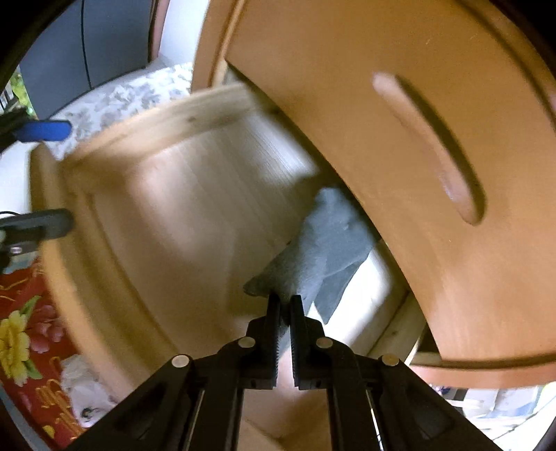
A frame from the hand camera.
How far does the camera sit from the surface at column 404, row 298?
27.6 cm
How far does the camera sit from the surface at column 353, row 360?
6.7 cm
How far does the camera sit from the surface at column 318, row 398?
19.2 cm
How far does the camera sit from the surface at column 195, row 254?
18.6 cm
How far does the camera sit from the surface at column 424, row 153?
8.6 cm
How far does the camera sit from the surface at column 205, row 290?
18.1 cm
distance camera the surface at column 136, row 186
17.5 cm
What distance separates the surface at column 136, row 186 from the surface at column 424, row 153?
24.0 cm
